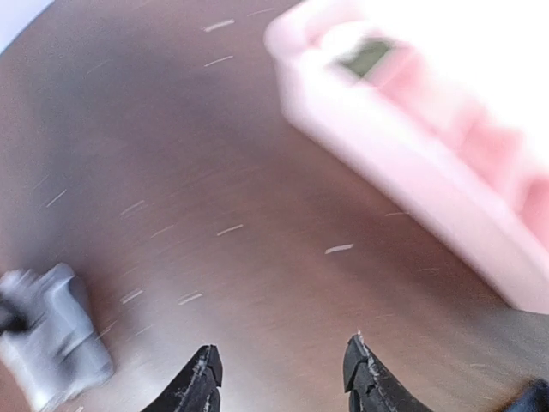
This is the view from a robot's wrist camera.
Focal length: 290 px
Tell me how the hand must move, in its own frame, to be at the pink tray near <461, 179>.
(A) right: 0.10 m; up: 0.04 m; forward: 0.07 m (B) right: 0.10 m; down: 0.04 m; forward: 0.07 m (C) left: 0.10 m; up: 0.04 m; forward: 0.07 m (D) left: 0.10 m; down: 0.04 m; forward: 0.07 m
Answer: (A) right: 0.10 m; up: 0.04 m; forward: 0.07 m
